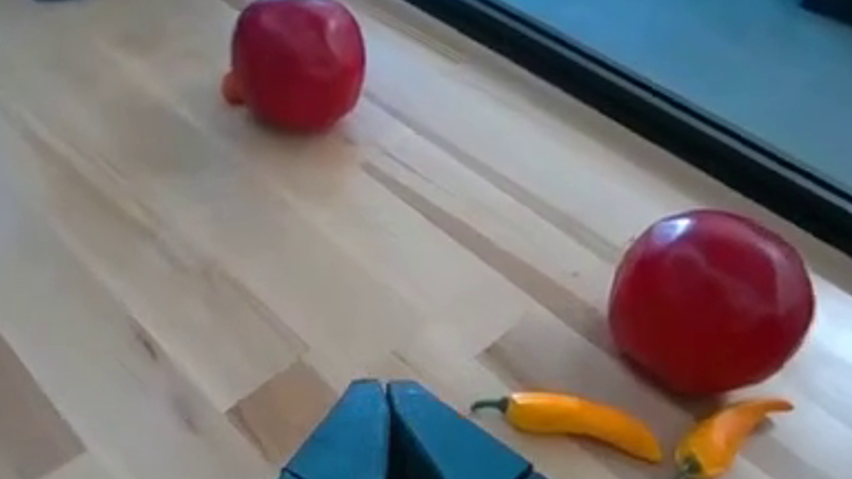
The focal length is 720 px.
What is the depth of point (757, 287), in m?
0.24
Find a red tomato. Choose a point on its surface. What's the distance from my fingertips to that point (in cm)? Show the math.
Where the fingertips would meet: pixel (396, 412), depth ≈ 10.9 cm
Red tomato: pixel (711, 289), depth ≈ 24.8 cm
Ahead = object depth - fingertip depth = 24.8 - 10.9 = 13.9 cm
Right of the fingertips ≈ 12.2 cm
Down from the fingertips ≈ -1.9 cm
Straight-line distance = sqrt(ahead^2 + right^2 + down^2) = sqrt(13.9^2 + 12.2^2 + (-1.9)^2) = 18.6 cm
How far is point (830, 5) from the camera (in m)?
2.29
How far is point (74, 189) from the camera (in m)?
0.33
